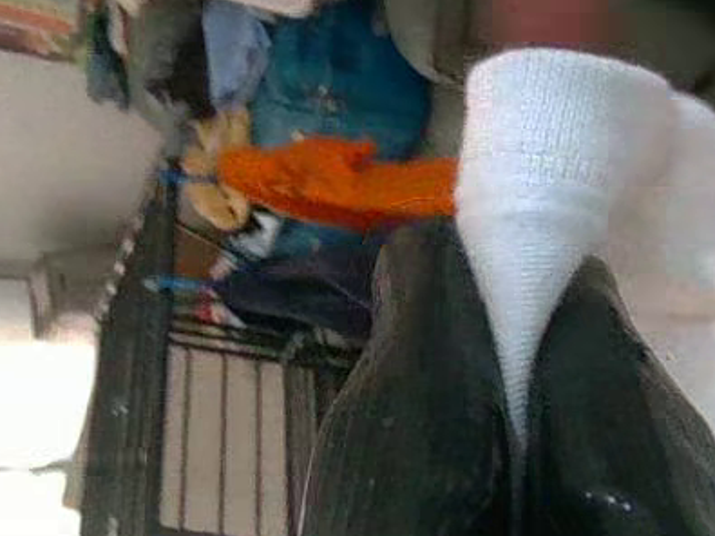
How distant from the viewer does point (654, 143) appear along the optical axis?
0.08 meters

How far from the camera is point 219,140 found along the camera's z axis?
1.24 m

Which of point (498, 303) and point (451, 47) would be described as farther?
point (451, 47)

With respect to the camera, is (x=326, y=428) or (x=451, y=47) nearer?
(x=326, y=428)

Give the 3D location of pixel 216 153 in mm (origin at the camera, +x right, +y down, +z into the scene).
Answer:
(-238, -197, 1264)

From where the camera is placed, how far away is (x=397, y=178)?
838 millimetres

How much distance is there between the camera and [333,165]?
848mm

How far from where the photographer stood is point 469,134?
0.268ft

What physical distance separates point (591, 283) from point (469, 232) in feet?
0.04

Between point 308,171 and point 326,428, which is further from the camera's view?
point 308,171

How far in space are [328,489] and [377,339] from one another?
15mm

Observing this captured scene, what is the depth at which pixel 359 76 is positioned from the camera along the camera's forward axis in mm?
1035

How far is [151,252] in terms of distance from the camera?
2.648 ft

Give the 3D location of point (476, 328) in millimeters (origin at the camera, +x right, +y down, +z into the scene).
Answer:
(11, 6, 67)

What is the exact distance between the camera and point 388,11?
95.7 centimetres

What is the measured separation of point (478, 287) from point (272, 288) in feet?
2.30

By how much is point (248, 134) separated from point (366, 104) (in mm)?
220

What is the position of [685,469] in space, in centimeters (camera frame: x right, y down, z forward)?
(2.6, 1.6, 5.7)

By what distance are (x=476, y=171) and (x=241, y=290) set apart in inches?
28.04

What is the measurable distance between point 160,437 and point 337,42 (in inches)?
23.07

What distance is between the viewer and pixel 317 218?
2.693 ft
